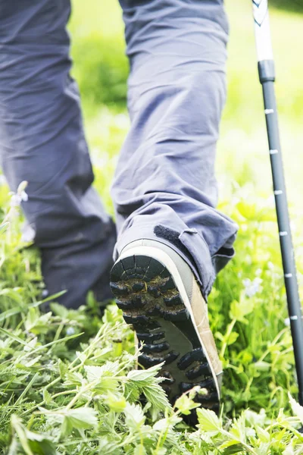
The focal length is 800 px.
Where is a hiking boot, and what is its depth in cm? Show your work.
Position in the image: (168, 319)
Edges: (133, 242), (217, 412)
Span in the image = sqrt((217 - 133)^2 + (412 - 242)^2) = 190 px
Physical span ≈ 23.4 cm
Distance from the camera = focal length * physical span / span in the image = 800 * 23.4 / 190 = 98.5 cm
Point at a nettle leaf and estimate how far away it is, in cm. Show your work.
Position in the image: (78, 419)
Edges: (62, 425), (96, 414)
Span in the image = sqrt((96 - 62)^2 + (425 - 414)^2) = 36 px
Physical span ≈ 3.7 cm
Distance from the camera = focal length * physical span / span in the image = 800 * 3.7 / 36 = 82.2 cm
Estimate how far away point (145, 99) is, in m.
1.124
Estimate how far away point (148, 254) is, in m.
0.947
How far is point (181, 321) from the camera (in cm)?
97.3
